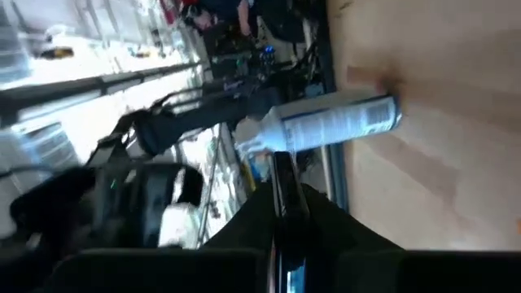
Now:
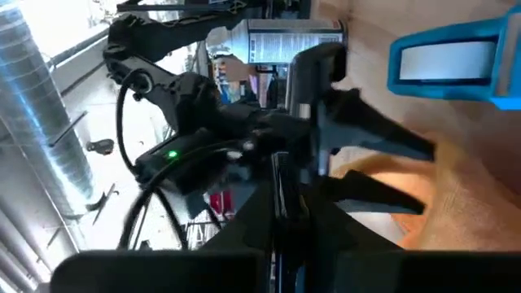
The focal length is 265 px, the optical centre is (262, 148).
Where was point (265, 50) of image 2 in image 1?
[305, 135]
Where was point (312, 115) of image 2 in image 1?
moved
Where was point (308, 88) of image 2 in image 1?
moved
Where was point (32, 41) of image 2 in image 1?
[76, 156]
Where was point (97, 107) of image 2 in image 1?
hidden
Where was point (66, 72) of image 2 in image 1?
hidden
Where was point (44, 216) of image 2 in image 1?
out of view
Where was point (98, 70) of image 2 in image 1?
hidden
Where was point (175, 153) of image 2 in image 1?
moved
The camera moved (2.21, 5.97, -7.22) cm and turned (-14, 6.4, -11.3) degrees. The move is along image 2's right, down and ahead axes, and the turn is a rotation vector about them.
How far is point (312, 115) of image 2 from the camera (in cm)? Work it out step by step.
Same point in image 1: it moved, so can't triangulate
Depth by eye ≈ 19.2 cm
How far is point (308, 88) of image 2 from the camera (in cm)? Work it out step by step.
Same point in image 1: it moved, so can't triangulate
Depth by eye ≈ 18.2 cm
